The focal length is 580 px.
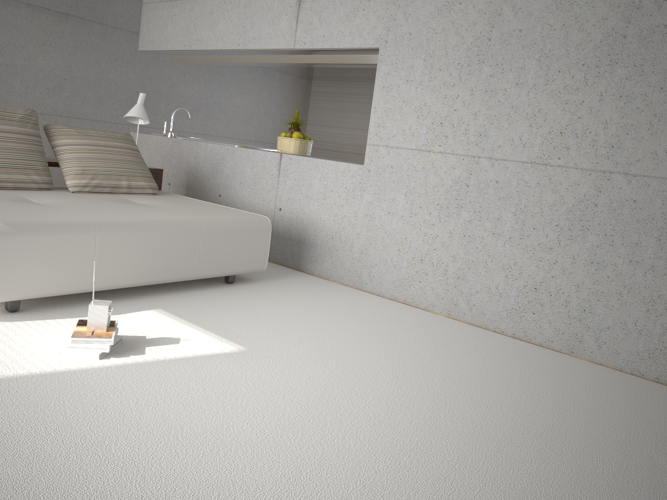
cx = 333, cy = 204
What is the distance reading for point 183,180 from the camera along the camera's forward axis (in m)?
6.20

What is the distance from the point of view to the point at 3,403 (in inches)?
85.4

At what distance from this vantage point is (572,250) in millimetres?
3682

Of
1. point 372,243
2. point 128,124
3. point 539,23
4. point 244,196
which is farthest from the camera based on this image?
point 128,124

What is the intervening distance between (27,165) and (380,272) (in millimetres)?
2784

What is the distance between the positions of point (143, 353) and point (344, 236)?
90.8 inches

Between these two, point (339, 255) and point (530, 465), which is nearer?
point (530, 465)

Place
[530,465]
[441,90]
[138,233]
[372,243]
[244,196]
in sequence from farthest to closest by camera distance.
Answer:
1. [244,196]
2. [372,243]
3. [441,90]
4. [138,233]
5. [530,465]

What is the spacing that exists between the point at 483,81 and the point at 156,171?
3.12 metres

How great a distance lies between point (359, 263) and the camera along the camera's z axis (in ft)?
15.5

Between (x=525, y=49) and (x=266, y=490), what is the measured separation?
3.21 meters

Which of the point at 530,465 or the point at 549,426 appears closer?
the point at 530,465

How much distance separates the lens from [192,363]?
2769 millimetres

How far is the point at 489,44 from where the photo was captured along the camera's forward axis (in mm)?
4043

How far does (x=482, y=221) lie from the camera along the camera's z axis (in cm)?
407

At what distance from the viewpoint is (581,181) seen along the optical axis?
3.65 metres

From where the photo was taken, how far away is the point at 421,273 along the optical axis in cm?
437

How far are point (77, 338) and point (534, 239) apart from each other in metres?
2.81

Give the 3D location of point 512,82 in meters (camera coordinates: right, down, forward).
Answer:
(1.22, -0.83, 3.94)

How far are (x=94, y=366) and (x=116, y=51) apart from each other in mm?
5857

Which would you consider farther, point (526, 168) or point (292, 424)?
point (526, 168)

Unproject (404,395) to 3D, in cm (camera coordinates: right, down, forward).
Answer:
(33, 90, 272)

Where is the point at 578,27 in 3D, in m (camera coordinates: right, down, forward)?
(1.56, -1.13, 3.67)
